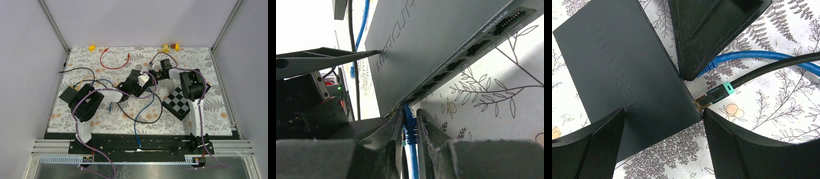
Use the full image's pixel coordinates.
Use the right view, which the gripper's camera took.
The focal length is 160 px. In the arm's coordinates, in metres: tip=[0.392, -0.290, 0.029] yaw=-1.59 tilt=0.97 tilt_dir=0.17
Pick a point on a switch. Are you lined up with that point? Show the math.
Switch: pixel (619, 72)
Spot straight below the gripper: (665, 109)
Offset right in the picture ≈ -0.042 m
Offset up in the picture ≈ 0.035 m
Picture right, in the arm's axes = (cos(yaw), sin(yaw)) = (cos(-1.59), sin(-1.59)) = (-0.019, -1.000)
Picture up, in the arm's axes = (-sin(yaw), cos(yaw)) = (1.000, -0.019)
Move = offset right * picture right + offset up * picture up = -0.042 * (-0.019, -1.000) + 0.035 * (1.000, -0.019) = (0.036, 0.041) m
New position = tip + move = (0.392, -0.290) + (0.036, 0.041) = (0.428, -0.249) m
Length of the move = sqrt(0.036^2 + 0.041^2) = 0.055 m
Lined up (within 0.02 m)? 0.055 >= 0.02, so no
